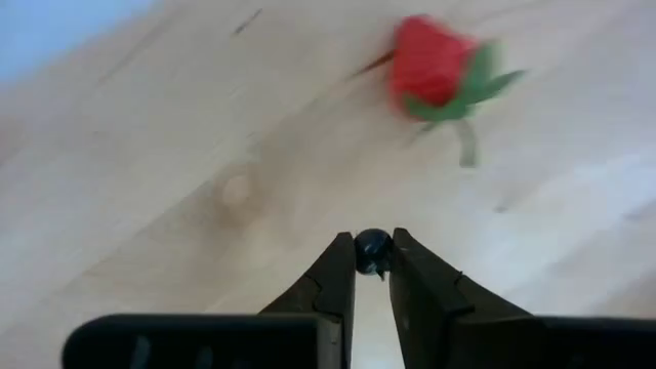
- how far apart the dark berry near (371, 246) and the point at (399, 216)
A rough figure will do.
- approx. 3 inches
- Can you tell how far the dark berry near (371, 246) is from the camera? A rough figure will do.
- approx. 4 inches
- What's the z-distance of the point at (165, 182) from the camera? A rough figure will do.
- approx. 5 inches
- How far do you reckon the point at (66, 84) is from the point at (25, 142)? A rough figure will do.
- approx. 1 inch
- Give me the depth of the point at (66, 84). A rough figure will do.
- approx. 4 inches
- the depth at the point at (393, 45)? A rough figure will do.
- approx. 5 inches
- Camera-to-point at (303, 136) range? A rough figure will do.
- approx. 5 inches
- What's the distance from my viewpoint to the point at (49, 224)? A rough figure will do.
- approx. 5 inches
